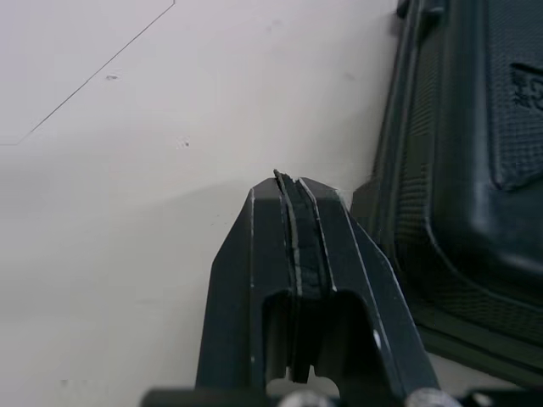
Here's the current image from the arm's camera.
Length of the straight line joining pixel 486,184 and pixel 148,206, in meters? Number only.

0.101

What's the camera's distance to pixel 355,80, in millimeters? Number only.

173

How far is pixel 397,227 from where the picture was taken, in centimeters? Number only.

8.3

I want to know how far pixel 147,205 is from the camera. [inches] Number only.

4.6

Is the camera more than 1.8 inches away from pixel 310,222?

yes

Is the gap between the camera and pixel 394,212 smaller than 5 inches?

yes

